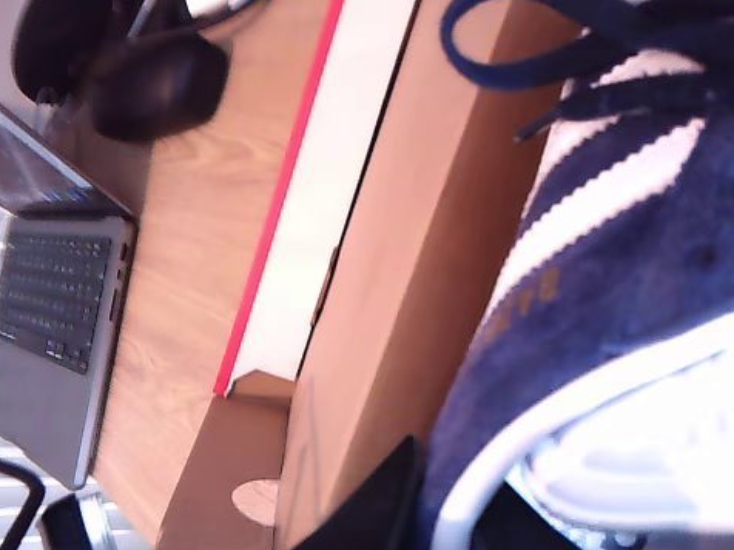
[INFO] depth of the spot at (84, 231) (cm): 67.0
[INFO] depth to the spot at (134, 45) (cm): 56.0
[INFO] camera range to the spot at (187, 401) (cm): 50.4
